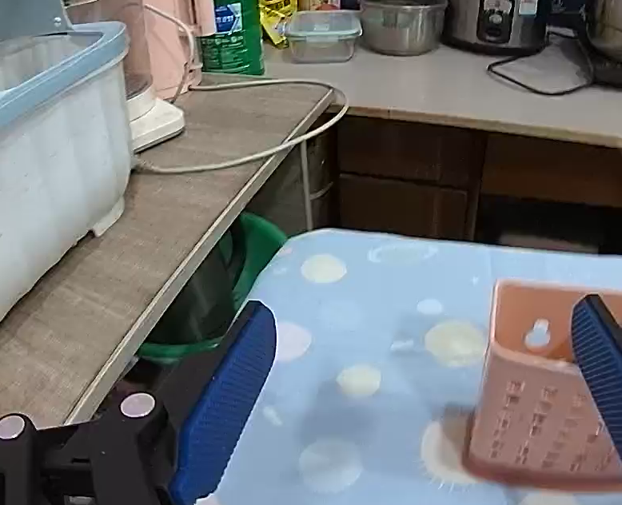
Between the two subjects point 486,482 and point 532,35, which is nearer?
point 486,482

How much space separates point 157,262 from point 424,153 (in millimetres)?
586

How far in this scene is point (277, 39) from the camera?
98.8 cm

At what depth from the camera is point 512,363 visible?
0.232 m

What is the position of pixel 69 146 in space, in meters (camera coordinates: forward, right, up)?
(0.371, -0.206, 0.078)

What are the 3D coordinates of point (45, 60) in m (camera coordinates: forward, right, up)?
(0.486, -0.323, 0.202)

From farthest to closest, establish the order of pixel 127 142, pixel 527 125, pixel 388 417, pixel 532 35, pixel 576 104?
pixel 532 35
pixel 576 104
pixel 527 125
pixel 127 142
pixel 388 417

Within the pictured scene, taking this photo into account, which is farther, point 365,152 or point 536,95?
point 365,152

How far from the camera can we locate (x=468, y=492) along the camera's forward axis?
0.309m

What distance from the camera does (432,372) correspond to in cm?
39.7

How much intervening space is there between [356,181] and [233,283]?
0.329m

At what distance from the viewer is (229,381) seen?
0.097 m

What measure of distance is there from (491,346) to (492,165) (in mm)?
660

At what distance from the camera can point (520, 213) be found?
1164 millimetres

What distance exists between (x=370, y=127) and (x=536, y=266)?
483 millimetres

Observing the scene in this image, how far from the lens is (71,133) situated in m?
0.367

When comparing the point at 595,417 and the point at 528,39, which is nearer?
the point at 595,417

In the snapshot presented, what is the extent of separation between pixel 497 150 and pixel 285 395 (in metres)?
0.607

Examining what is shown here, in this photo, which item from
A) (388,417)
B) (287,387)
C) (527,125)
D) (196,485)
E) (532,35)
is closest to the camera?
(196,485)

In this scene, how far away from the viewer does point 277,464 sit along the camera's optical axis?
34.7cm

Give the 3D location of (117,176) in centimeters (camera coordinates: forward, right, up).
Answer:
(44.8, -18.9, 6.5)

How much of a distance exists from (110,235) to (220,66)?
0.452 metres

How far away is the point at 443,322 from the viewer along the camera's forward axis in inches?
17.31
